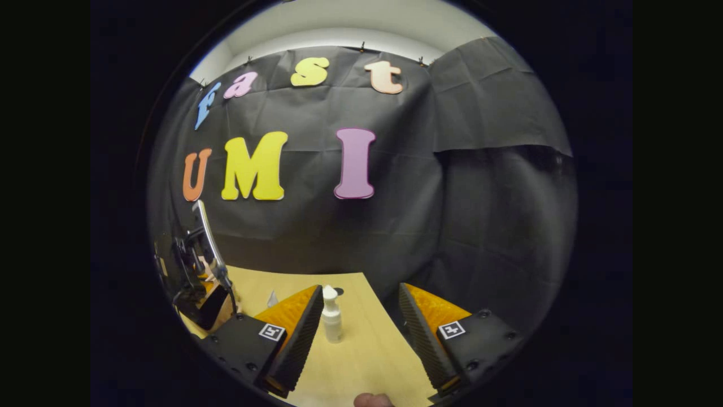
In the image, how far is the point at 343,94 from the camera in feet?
2.285

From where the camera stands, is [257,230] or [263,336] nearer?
[263,336]

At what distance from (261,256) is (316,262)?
26.4cm

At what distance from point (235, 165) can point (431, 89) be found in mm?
1189

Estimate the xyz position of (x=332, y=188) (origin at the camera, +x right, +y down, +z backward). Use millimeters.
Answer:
(-106, -156, -772)

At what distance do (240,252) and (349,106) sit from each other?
0.933 meters

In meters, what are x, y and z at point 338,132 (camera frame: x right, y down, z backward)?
(-0.084, -0.431, -0.716)

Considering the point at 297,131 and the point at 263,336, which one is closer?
the point at 263,336

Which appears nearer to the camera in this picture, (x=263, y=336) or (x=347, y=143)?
(x=263, y=336)

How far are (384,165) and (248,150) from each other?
632 millimetres

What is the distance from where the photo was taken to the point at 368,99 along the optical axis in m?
0.726

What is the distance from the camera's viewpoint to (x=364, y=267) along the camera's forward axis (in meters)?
0.881

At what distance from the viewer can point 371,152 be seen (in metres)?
0.774

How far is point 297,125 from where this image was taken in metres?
0.690

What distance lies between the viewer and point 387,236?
0.881 metres

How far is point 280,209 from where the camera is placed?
751mm

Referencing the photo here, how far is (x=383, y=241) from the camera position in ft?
2.887

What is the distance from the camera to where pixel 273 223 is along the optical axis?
2.467 ft

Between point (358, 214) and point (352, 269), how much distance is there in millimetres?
302

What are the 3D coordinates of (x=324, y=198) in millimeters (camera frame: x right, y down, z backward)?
(-142, -109, -770)

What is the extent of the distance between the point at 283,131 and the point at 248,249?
0.624 meters
